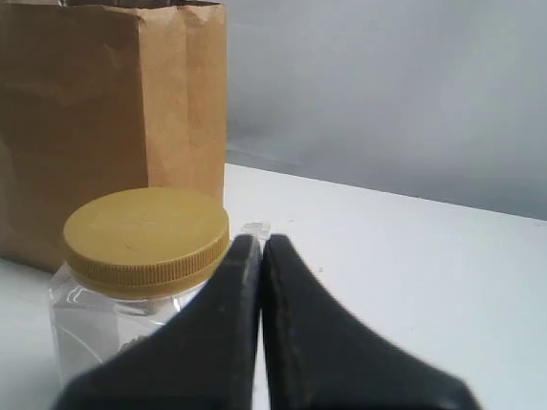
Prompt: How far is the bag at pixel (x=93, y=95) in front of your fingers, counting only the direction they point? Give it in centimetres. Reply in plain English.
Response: Counting only the direction the gripper points, the bag at pixel (x=93, y=95) is ahead of the jaw tips by 27.9 centimetres.

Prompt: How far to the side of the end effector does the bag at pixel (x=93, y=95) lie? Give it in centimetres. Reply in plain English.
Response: The side-to-side move that centers the gripper on the bag at pixel (x=93, y=95) is 12.9 centimetres left.

